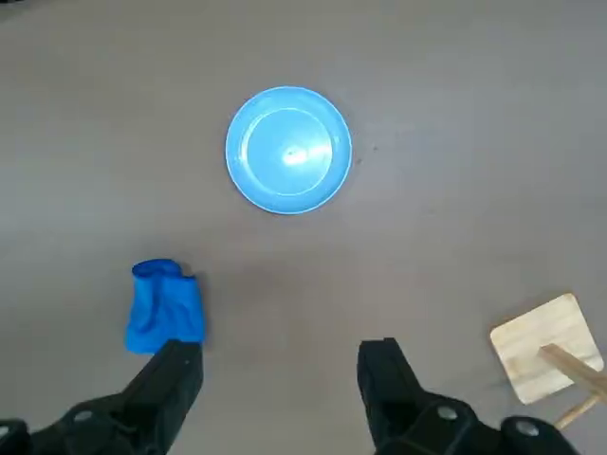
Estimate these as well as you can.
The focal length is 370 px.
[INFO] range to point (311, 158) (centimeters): 59
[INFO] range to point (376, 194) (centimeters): 61
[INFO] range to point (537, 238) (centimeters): 62
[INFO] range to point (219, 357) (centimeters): 65
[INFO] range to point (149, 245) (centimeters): 62
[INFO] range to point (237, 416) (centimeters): 66
